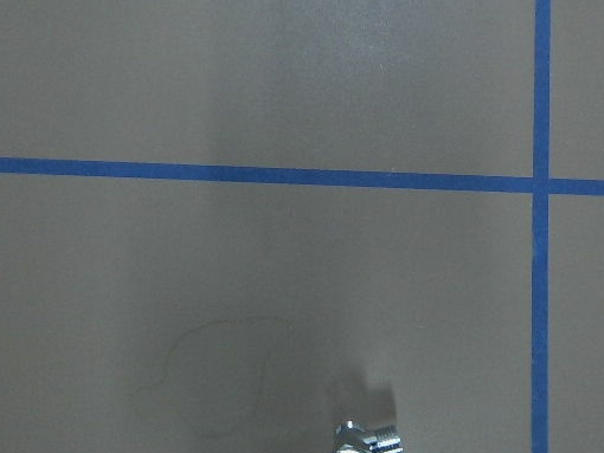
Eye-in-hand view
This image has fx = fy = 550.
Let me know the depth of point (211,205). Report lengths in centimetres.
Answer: 35.4 cm
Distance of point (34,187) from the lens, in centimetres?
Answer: 36.3 cm
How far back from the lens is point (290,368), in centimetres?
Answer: 34.5 cm
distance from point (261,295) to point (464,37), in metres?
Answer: 0.213 m
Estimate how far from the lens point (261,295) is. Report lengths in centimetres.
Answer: 34.9 cm
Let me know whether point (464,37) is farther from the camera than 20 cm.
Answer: yes
